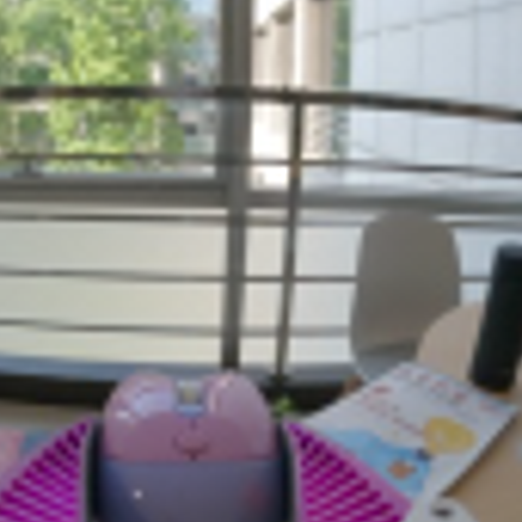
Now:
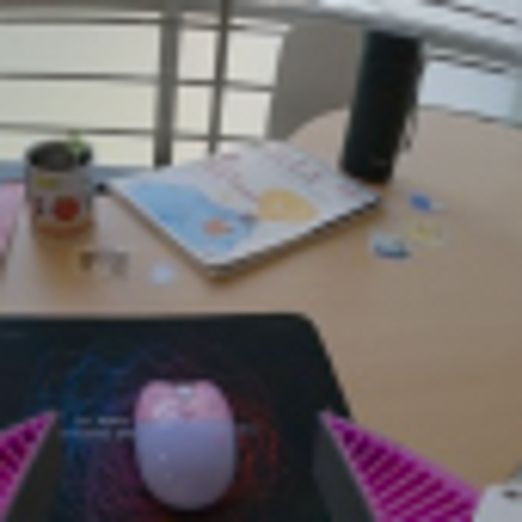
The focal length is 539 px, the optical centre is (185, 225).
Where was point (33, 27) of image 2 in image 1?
[98, 225]
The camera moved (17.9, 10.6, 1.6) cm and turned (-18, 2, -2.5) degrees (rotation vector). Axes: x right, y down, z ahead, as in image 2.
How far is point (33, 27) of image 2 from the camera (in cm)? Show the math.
In image 1: (98, 225)
Lens distortion: too large to triangulate
Estimated depth ≈ 177.6 cm
